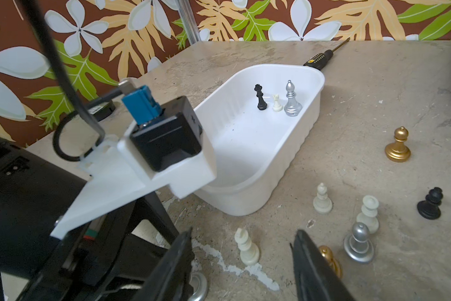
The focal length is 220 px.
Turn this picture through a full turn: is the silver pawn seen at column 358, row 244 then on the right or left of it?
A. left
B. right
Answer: B
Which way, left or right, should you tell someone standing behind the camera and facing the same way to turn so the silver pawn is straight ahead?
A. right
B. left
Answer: A
